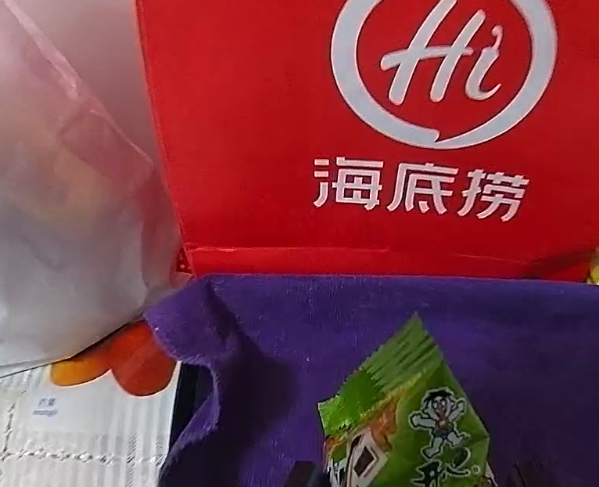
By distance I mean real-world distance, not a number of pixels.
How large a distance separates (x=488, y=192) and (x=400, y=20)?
9.0 cm

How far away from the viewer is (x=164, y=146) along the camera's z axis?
197 millimetres

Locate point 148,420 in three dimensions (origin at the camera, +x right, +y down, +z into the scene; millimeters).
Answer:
(-80, 84, 226)

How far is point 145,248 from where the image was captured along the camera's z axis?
255mm

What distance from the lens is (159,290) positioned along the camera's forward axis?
26.9 centimetres

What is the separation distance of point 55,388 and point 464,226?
234 millimetres

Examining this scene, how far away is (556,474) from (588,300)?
0.334 ft

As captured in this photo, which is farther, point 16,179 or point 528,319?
point 528,319

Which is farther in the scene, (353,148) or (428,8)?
(353,148)

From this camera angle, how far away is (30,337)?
22.1 cm

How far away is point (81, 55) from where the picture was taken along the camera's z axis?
0.272m

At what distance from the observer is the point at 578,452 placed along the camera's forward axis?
0.195 metres

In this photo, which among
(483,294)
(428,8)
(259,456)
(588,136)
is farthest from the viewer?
(483,294)

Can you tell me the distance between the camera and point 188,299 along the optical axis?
22.7 centimetres

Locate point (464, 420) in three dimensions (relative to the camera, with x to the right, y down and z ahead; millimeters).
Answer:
(34, 37, 92)

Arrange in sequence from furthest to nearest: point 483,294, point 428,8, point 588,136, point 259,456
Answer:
point 483,294 > point 259,456 > point 588,136 > point 428,8

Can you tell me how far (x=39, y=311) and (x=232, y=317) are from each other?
101 millimetres

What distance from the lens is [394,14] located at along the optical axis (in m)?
0.156

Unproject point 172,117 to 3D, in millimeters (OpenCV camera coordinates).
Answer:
(-53, -52, 188)

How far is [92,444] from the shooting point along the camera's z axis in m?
0.216

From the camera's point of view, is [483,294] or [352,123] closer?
[352,123]

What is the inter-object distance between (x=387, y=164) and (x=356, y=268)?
62 millimetres

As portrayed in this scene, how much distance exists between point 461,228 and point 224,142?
115 millimetres
